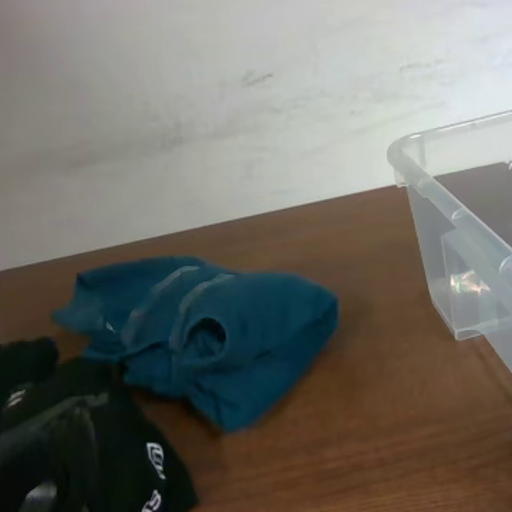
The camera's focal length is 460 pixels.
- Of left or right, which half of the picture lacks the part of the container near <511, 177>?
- left
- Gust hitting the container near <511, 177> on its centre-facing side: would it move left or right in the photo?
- right
